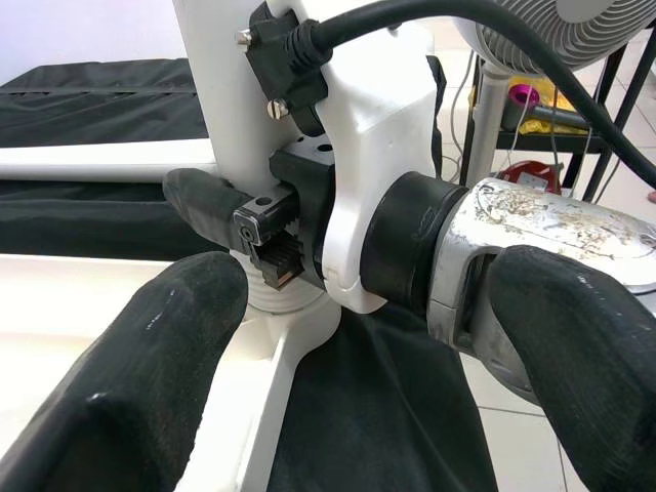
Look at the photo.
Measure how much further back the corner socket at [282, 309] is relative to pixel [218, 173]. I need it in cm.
3.7 centimeters, approximately.

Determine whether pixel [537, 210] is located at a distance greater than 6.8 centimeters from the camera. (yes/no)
Yes.

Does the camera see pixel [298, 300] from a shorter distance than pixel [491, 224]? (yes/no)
No.

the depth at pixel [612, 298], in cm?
Around 6.7 centimeters.

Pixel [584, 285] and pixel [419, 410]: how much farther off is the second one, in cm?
Pixel [419, 410] sits 15.6 centimeters further back.

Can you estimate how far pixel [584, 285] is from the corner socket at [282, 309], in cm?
Roughly 16.7 centimeters.

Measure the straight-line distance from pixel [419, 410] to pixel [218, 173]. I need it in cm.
Approximately 16.3 centimeters.

